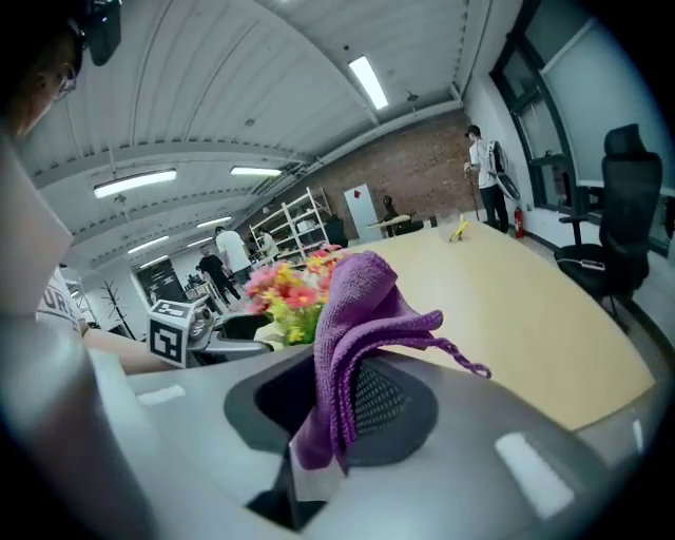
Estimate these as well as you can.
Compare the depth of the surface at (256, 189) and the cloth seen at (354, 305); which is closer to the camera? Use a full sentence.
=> The nearer to the camera, of the surface at (256, 189) and the cloth seen at (354, 305), is the cloth seen at (354, 305).
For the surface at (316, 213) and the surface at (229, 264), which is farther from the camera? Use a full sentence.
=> Of the surface at (316, 213) and the surface at (229, 264), the one farther from the camera is the surface at (316, 213).
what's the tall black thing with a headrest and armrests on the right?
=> an office chair
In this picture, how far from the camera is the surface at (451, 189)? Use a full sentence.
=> The surface at (451, 189) lies at roughly 286 cm from the camera.
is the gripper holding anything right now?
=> yes, it's holding a purple cloth.
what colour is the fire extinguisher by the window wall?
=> red
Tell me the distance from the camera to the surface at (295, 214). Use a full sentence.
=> The depth of the surface at (295, 214) is 500 cm.
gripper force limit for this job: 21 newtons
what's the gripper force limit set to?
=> the gripper force limit is 21 newtons.
